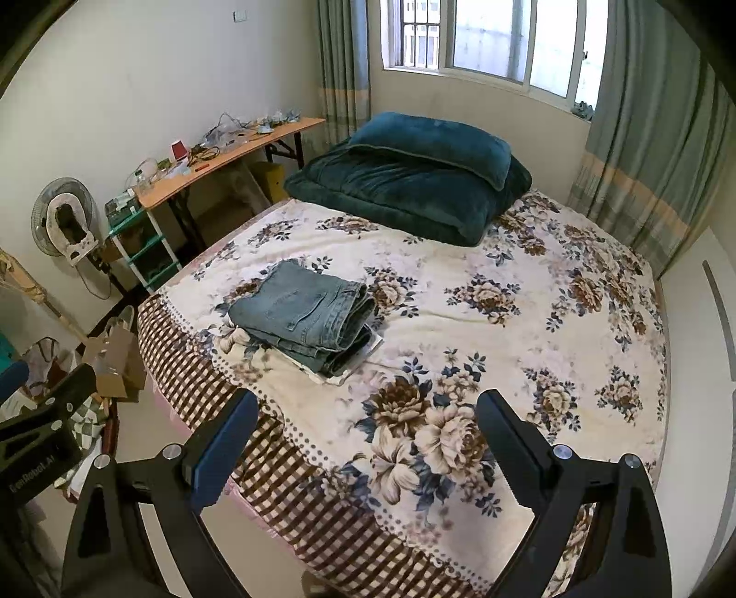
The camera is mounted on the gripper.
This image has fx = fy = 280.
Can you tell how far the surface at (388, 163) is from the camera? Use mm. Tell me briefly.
1030mm, roughly.

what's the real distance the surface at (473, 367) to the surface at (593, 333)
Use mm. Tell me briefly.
~494mm

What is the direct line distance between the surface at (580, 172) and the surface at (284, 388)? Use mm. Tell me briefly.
roughly 1762mm

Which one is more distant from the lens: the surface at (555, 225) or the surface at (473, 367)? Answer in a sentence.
The surface at (555, 225) is the more distant one.

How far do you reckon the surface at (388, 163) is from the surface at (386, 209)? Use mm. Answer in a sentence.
They're about 216mm apart.

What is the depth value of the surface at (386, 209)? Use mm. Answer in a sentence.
It's about 1017mm away.

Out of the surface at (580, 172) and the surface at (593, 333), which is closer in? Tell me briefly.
The surface at (593, 333), it seems.

